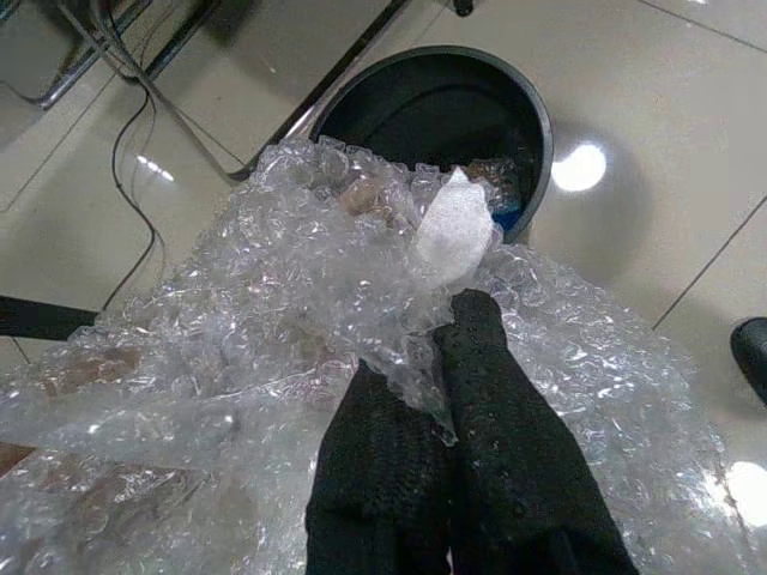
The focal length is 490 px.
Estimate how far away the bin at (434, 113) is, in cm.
54.0
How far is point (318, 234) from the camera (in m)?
0.10
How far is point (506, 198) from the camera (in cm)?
68.4
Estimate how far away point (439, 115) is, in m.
0.63
